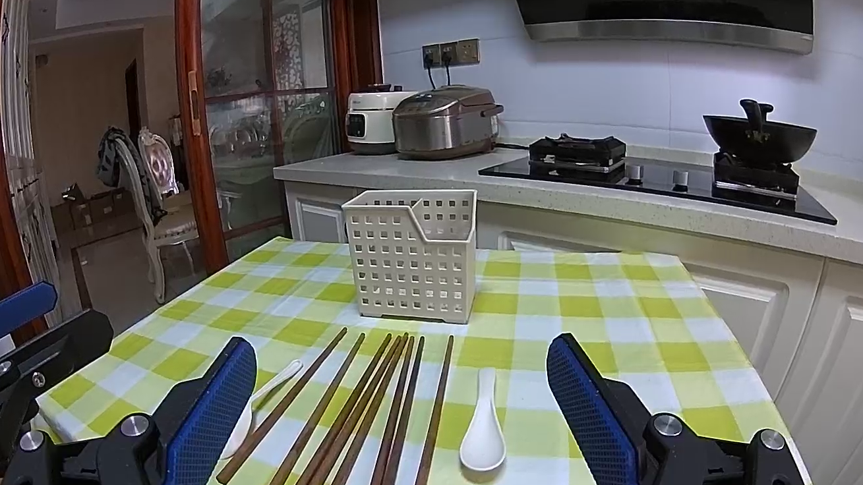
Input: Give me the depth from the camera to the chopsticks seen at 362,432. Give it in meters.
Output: 0.318 metres
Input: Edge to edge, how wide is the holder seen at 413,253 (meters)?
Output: 0.148 metres
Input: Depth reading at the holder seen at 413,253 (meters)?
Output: 0.468 metres
